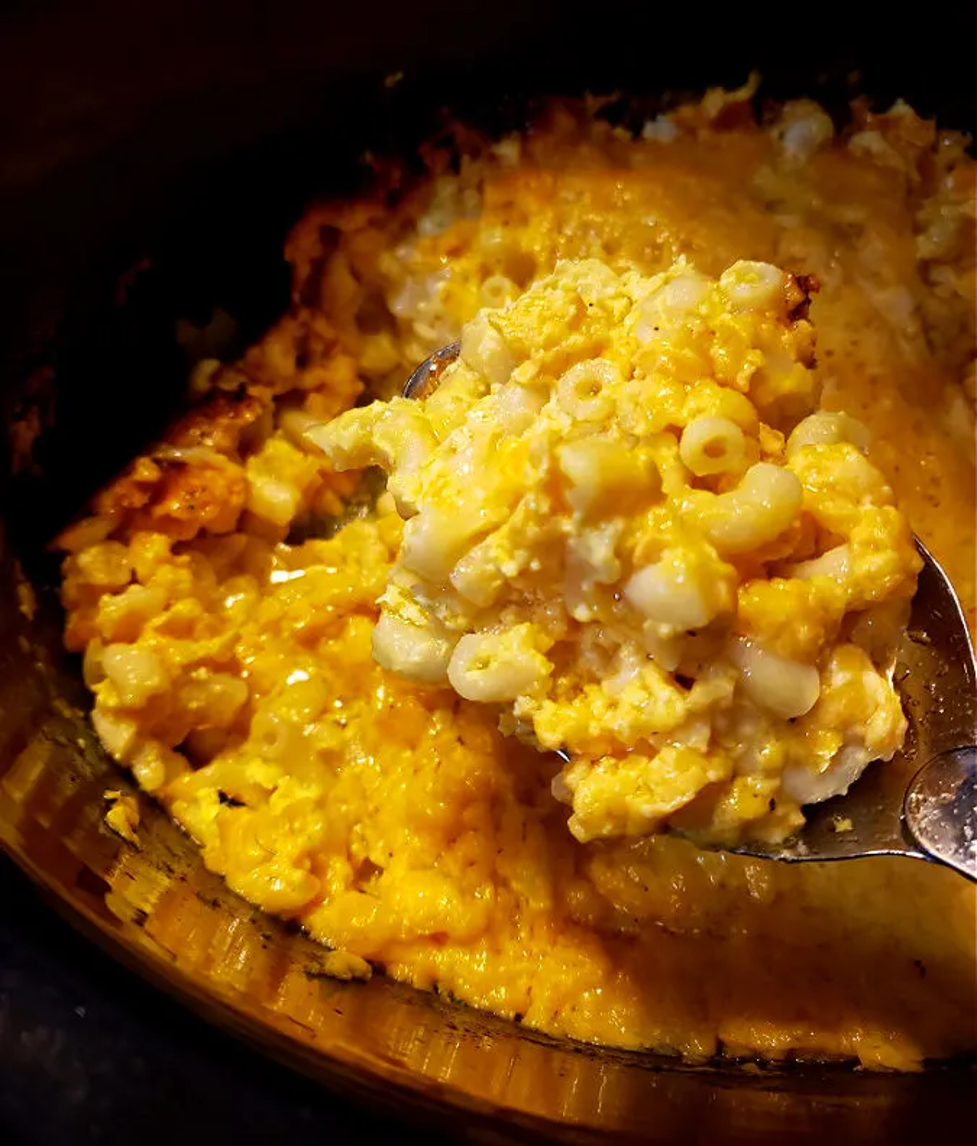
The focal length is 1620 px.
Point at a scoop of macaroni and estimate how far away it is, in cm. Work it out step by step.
Position in the image: (649, 550)
Edges: (484, 311), (822, 798)
Span in the image = √((822 − 484)² + (798 − 311)²) = 593 px
Physical span ≈ 7.5 cm
Distance = focal length × physical span ÷ span in the image = 1620 × 7.5 ÷ 593 = 20.5 cm
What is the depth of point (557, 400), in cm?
21.1
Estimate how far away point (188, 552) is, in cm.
26.8
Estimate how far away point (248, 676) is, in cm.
26.1
